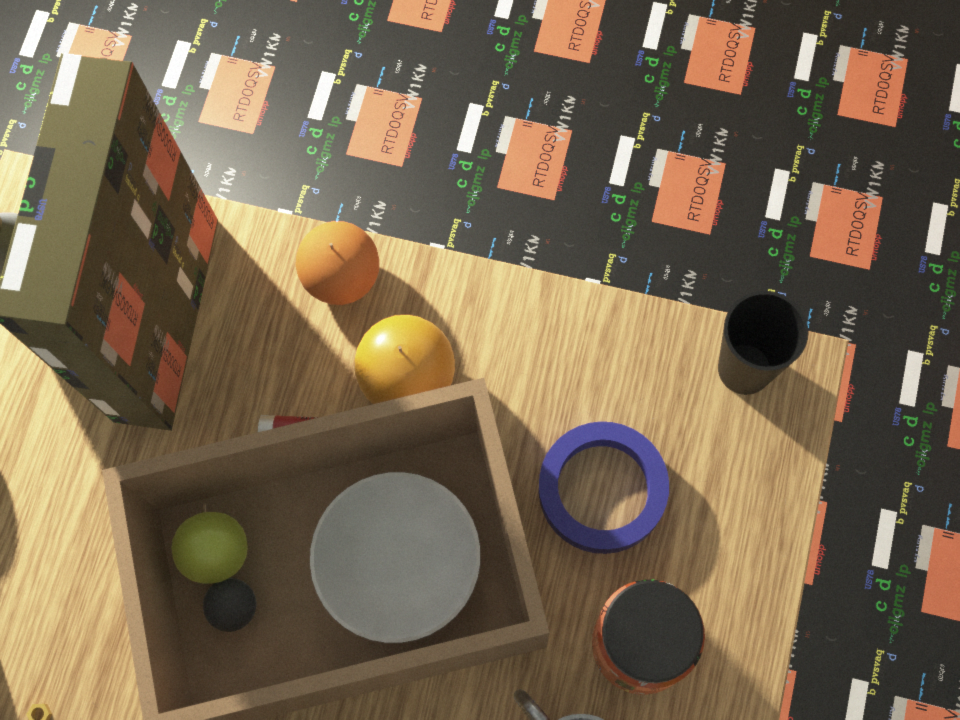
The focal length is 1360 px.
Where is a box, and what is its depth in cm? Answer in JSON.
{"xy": [109, 245], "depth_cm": 95.6}
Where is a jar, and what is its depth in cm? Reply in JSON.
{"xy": [648, 637], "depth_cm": 99.9}
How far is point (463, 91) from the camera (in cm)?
200.6
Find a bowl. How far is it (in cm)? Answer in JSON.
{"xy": [395, 557], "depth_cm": 112.2}
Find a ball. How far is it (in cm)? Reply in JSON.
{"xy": [229, 605], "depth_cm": 107.7}
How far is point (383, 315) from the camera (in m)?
1.192
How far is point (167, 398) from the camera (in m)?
1.141
